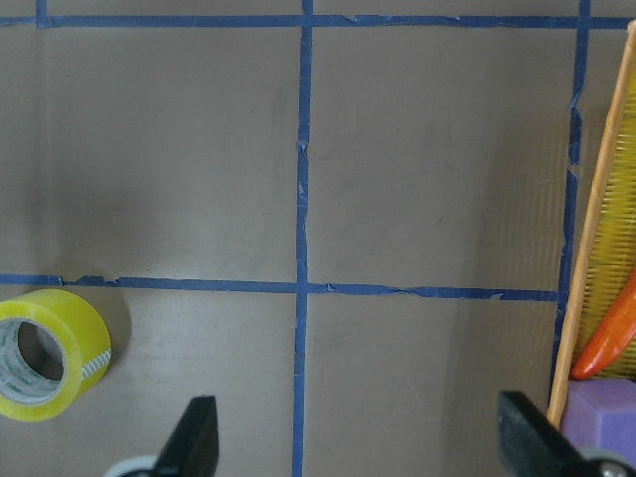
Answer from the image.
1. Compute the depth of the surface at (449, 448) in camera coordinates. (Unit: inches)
Maybe 17.2 in.
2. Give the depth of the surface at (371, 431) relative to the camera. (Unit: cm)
Maybe 43.9 cm.
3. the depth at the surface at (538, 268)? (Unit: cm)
Looks like 41.3 cm.
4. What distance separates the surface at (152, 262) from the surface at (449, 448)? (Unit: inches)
Estimated: 13.1 in.
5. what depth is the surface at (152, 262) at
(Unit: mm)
Around 433 mm.
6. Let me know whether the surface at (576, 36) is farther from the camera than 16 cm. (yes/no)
yes
